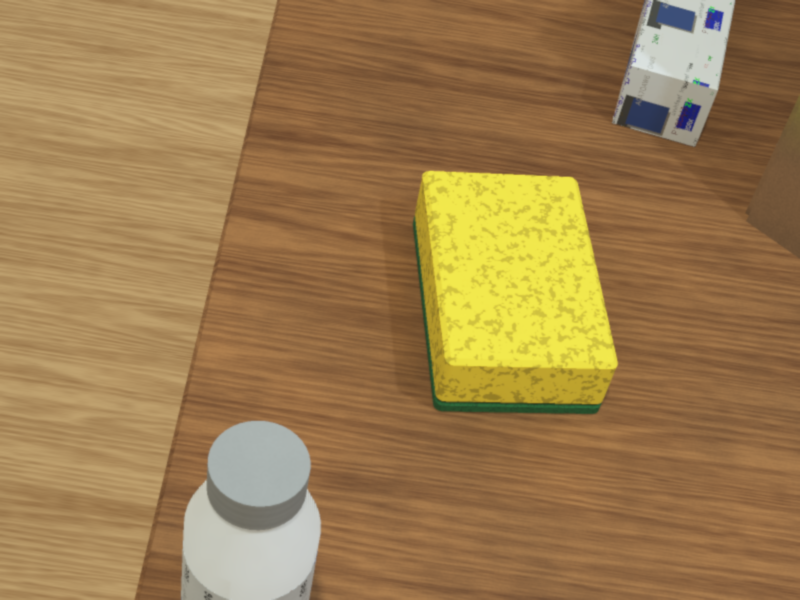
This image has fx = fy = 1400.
[request] Is the camera closer to the bottle at (x=252, y=519) than to the sponge at (x=510, y=295)? True or false?
[reply] True.
[request] Is the camera closer to the surface at (x=298, y=599) than to the surface at (x=508, y=283)? True or false?
[reply] True.
[request] Is the camera closer to the surface at (x=11, y=434) than to the surface at (x=657, y=438)? True or false?
[reply] False.
[request] Is the camera closer to the surface at (x=573, y=252) than to the surface at (x=562, y=136)? True or false?
[reply] True.
[request] The surface at (x=506, y=374) — depth, in inches? Tell me briefly.
[reply] About 21.8 inches from the camera.
[request] Please estimate how far the sponge at (x=510, y=295) lies from the bottle at (x=252, y=519). I need it in inches. Tell me briefly.
[reply] About 7.8 inches.
[request] Give an estimate of the distance between the surface at (x=562, y=136) and the surface at (x=298, y=599). I need it in inches. Tell me briefly.
[reply] That's roughly 12.7 inches.
[request] Checking: how far is the surface at (x=506, y=374) from the surface at (x=508, y=283), in inches? Tell me briefly.
[reply] Looks like 1.7 inches.
